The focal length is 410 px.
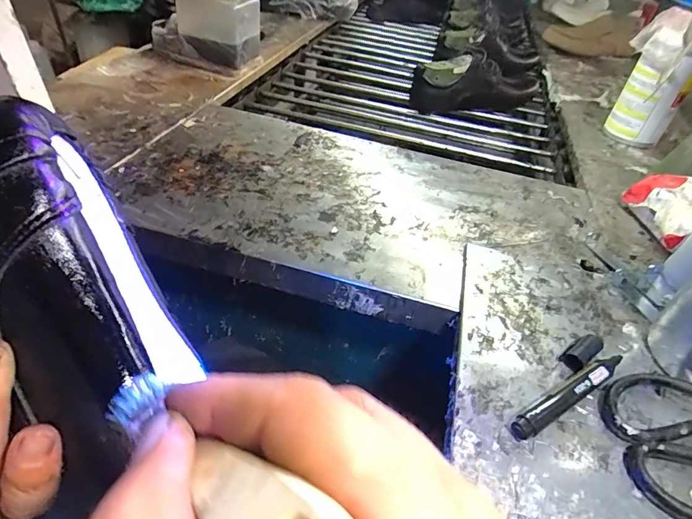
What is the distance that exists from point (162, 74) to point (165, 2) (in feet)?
4.336

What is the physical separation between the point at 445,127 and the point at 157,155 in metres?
0.534

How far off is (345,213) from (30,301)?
1.136 ft

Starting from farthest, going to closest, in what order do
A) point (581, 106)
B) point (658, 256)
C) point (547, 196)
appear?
point (581, 106), point (547, 196), point (658, 256)

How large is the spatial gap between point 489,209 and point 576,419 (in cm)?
27.7

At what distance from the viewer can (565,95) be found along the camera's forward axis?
2.937 feet

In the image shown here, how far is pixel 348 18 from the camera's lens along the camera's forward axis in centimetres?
120.1

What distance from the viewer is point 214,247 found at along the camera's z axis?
1.384 feet

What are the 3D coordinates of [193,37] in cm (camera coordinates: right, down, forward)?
(-28.2, -41.0, 76.3)

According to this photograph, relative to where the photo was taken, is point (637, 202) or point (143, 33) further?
point (143, 33)

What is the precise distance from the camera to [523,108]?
941 millimetres

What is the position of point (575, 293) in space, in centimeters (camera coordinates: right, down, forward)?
(22.6, 3.3, 40.6)

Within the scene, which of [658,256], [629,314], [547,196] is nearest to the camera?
[629,314]

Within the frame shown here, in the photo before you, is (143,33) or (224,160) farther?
(143,33)

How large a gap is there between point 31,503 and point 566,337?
38.0 centimetres

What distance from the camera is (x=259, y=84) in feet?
2.946

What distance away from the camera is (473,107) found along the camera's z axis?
0.871 meters

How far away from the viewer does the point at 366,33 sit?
1.223 meters

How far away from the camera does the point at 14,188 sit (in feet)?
0.532

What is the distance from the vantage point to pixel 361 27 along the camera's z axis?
4.063 ft

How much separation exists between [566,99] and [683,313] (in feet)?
2.224

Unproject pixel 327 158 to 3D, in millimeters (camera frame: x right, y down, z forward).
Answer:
(-25, -138, 569)

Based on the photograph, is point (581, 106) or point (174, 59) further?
point (581, 106)
